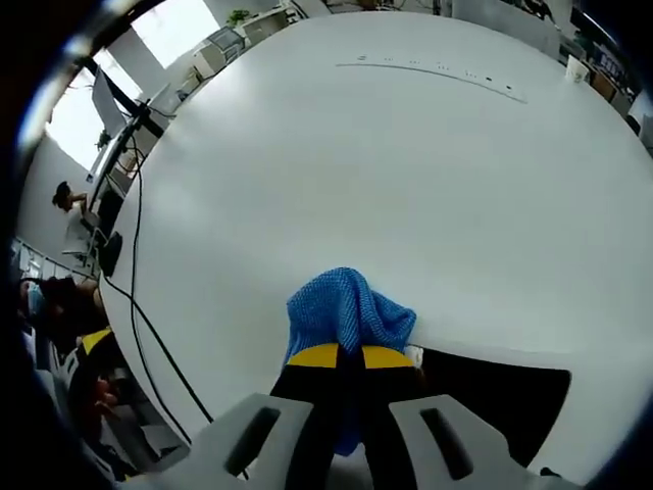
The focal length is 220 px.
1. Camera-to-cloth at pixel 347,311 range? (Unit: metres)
about 0.106 m
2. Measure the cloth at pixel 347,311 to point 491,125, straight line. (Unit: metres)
about 0.242 m
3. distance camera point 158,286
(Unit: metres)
about 0.187 m
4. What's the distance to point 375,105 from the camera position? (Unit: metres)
about 0.198 m
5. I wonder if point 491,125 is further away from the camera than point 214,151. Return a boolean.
false
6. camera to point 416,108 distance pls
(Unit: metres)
about 0.187 m
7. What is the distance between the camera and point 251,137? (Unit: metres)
about 0.224 m
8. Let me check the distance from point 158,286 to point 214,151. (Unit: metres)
about 0.191 m
